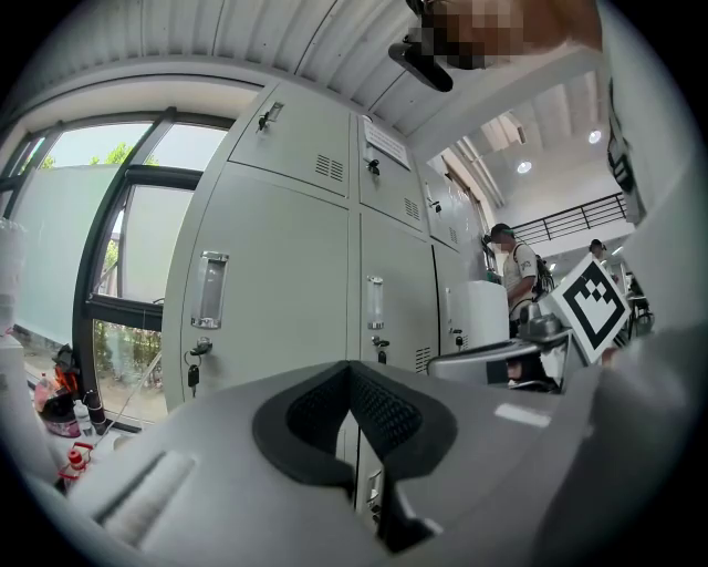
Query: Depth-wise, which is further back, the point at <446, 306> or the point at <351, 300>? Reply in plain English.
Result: The point at <446, 306> is the farther one.
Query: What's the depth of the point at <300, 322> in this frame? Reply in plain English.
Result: Around 25.3 cm.
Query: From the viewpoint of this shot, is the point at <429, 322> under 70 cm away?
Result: yep
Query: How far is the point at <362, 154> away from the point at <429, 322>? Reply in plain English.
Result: Estimated: 51.8 cm.
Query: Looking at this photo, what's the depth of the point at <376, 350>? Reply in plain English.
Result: 32.0 cm from the camera.
